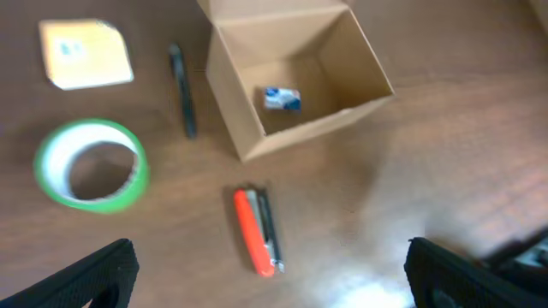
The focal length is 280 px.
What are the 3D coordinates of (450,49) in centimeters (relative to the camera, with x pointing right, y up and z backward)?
(37.5, 22.5, -58.6)

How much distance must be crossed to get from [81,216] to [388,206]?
1.305 ft

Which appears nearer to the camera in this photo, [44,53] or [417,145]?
[44,53]

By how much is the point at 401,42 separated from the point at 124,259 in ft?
1.951

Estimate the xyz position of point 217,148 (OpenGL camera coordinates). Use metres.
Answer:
(-0.074, 0.008, -0.360)

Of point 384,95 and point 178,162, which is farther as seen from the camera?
point 384,95

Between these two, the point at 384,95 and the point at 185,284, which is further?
the point at 384,95

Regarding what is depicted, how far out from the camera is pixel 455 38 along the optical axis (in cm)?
60.3

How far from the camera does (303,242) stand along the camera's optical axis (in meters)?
0.361

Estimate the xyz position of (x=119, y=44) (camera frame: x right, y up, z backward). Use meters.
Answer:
(-0.190, 0.135, -0.337)

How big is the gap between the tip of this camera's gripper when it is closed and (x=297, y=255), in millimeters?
277

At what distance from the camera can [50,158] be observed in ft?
0.831

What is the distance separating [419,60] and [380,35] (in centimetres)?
9.5

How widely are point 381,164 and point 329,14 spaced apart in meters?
0.234

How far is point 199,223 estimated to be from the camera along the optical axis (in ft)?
1.072

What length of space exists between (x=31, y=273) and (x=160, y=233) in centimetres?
11.8

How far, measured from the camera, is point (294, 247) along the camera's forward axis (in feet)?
1.169

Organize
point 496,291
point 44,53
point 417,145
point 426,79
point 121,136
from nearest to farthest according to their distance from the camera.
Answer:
point 496,291
point 121,136
point 44,53
point 417,145
point 426,79

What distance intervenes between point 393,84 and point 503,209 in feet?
1.002

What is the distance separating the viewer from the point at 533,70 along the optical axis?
2.200 feet

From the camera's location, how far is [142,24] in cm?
37.4

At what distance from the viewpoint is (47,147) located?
0.828ft

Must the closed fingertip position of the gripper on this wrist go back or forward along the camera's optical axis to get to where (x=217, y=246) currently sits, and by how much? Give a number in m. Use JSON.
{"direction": "forward", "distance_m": 0.231}

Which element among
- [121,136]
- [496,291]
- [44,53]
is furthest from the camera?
[44,53]

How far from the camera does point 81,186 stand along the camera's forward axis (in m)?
0.298

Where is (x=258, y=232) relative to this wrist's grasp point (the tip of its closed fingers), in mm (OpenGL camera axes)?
(-19, -57, -230)

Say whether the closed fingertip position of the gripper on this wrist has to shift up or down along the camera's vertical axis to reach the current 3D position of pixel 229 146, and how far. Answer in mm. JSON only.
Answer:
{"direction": "up", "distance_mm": 44}
